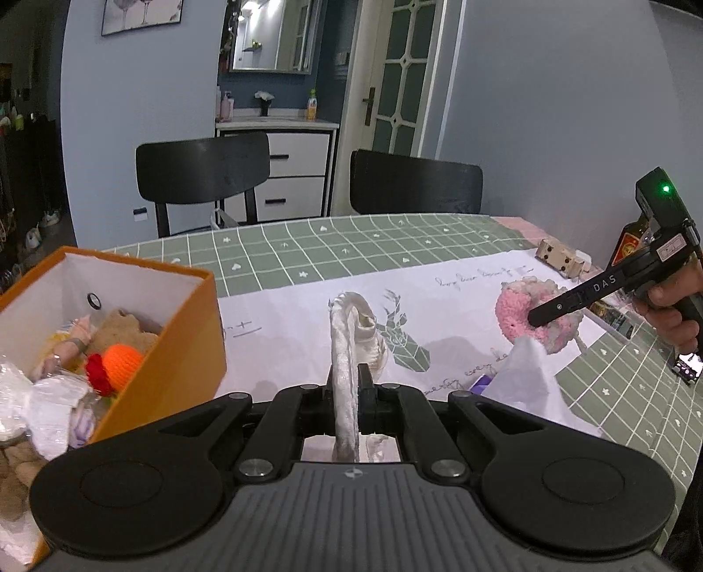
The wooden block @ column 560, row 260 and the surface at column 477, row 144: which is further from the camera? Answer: the surface at column 477, row 144
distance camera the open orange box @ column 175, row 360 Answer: around 20.1 centimetres
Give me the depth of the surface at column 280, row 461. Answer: around 6.1 centimetres
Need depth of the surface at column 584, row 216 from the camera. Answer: around 74.9 centimetres
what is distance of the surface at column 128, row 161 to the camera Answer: around 134.2 centimetres
